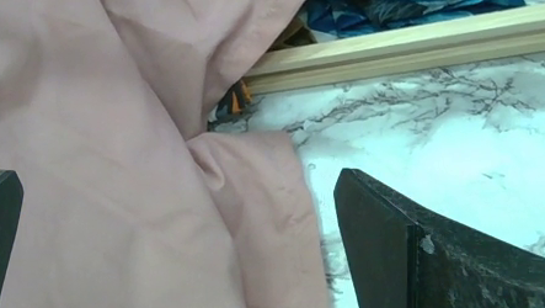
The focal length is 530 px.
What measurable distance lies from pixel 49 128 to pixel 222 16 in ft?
0.485

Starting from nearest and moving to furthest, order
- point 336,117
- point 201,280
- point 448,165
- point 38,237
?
point 38,237 < point 201,280 < point 448,165 < point 336,117

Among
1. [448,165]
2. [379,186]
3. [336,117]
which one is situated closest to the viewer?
[379,186]

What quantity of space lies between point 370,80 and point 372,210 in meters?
0.324

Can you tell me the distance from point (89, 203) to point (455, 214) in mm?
241

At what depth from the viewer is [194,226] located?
0.366 m

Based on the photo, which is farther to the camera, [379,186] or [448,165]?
[448,165]

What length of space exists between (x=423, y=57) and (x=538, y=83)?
0.077m

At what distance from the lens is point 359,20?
17.52 inches

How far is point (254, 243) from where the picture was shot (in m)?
0.393

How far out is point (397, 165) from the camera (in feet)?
1.318

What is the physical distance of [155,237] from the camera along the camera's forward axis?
353 mm

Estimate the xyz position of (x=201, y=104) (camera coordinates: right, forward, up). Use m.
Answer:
(-0.056, 0.410, 0.039)

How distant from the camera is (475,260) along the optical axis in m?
0.089

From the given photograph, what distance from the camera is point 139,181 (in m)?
0.357

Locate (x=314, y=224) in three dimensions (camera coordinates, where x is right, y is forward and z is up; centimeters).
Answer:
(2.8, 39.5, -5.0)

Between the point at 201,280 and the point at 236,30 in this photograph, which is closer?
the point at 201,280

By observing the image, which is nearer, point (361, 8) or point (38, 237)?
point (38, 237)

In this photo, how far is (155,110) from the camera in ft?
1.234

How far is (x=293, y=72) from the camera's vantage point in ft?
1.433

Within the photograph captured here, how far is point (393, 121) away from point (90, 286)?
247 mm

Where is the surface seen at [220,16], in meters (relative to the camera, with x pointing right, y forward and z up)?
(-0.038, 0.388, 0.101)

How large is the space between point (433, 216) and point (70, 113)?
0.290 meters
